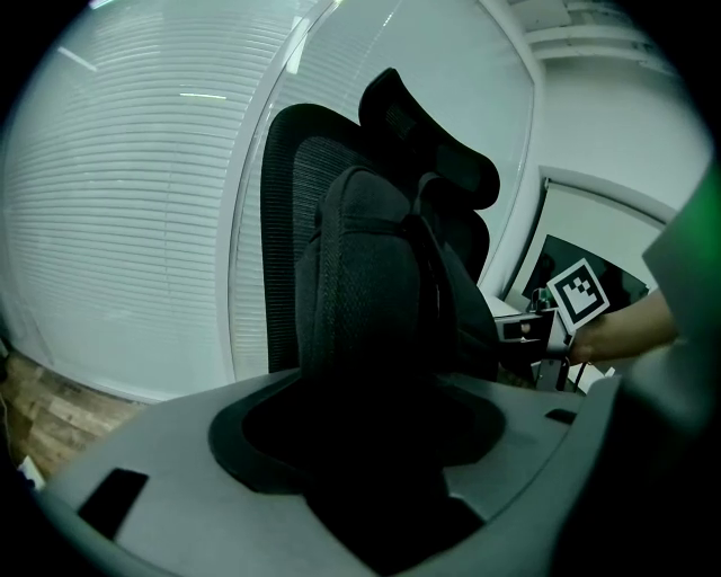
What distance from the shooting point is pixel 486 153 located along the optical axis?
51.0 centimetres

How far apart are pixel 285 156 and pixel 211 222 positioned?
287mm

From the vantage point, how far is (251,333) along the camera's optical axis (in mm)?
463

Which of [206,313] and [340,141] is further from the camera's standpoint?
[206,313]

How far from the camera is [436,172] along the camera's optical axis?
278 millimetres

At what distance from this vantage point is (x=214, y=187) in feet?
0.878

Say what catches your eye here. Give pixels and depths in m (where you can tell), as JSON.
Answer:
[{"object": "curved headrest", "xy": [433, 141], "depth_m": 0.257}, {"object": "dark bag", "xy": [373, 282]}]

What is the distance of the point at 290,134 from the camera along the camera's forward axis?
15.2cm

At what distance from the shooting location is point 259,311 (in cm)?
44.8

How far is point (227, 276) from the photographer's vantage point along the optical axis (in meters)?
0.364

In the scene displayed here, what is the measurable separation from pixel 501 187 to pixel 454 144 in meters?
0.657

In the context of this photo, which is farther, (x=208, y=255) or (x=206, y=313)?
(x=206, y=313)

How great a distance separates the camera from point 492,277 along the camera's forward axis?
959mm

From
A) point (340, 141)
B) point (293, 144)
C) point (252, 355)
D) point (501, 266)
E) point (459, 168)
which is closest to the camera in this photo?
point (293, 144)

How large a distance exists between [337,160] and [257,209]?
0.246 m

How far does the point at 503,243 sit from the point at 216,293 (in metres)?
1.371

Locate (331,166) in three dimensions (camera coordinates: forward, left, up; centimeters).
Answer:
(19.6, 3.8, 16.0)

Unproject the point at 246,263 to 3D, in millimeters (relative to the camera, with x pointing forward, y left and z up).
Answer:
(376, 286, 60)
